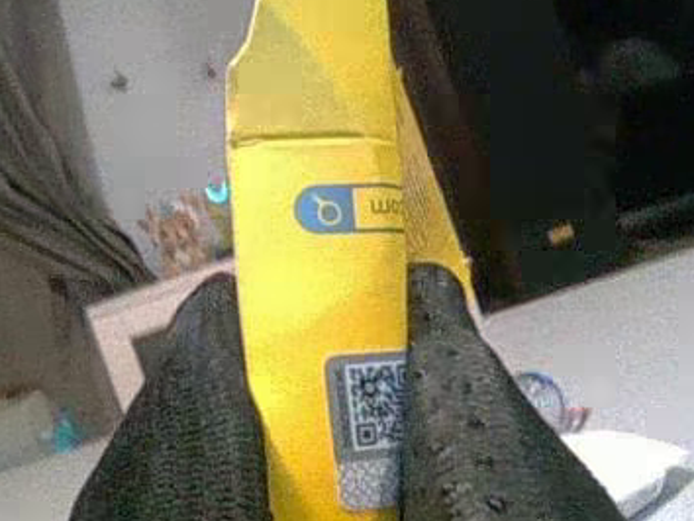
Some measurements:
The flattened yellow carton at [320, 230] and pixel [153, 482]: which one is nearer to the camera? pixel [153, 482]
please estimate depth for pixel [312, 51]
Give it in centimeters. 9.2cm
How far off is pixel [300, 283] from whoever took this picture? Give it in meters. 0.081m
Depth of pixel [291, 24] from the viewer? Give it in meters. 0.092m
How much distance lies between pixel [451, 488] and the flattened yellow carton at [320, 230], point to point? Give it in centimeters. 3.1cm
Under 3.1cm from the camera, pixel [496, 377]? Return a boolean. false
